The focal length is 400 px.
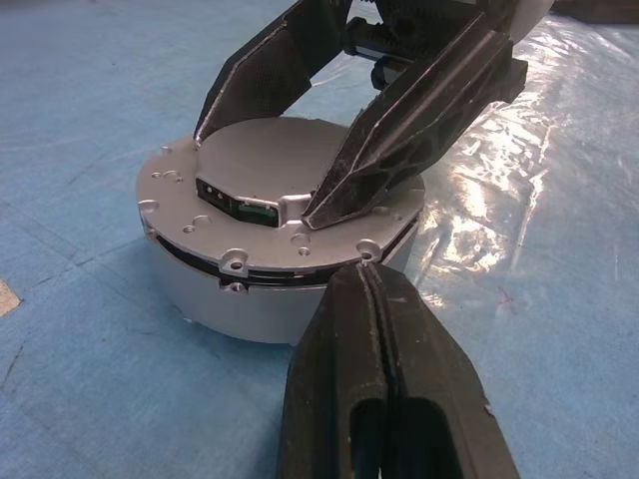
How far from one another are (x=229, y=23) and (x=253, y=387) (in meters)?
0.377

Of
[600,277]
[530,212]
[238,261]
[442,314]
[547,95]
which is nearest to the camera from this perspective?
[238,261]

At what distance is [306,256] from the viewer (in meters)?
0.097

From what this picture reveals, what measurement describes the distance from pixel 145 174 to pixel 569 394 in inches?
6.11

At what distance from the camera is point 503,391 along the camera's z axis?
0.419 feet

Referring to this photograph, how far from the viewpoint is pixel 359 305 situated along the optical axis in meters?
0.074

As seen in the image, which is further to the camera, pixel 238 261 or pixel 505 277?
pixel 505 277

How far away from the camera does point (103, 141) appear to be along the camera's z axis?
7.96 inches

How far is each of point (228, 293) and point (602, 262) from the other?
6.98 inches

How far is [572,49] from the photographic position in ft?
1.623

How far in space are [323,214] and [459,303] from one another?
8.1 cm

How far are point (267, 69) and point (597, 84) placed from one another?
410mm

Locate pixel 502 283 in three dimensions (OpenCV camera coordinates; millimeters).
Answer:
(77, 18, 165)

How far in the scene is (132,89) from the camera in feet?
0.817

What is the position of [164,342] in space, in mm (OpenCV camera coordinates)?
(-49, 32, 124)

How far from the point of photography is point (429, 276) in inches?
6.38

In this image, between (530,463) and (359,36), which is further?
(359,36)

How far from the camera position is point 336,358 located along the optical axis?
0.062 m

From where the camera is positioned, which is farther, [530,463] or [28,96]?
[28,96]

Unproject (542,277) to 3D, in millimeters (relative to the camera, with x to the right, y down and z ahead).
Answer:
(97, 16, 171)

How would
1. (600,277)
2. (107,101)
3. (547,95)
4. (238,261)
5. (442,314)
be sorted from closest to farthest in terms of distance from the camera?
(238,261), (442,314), (600,277), (107,101), (547,95)

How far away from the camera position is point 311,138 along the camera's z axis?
130mm
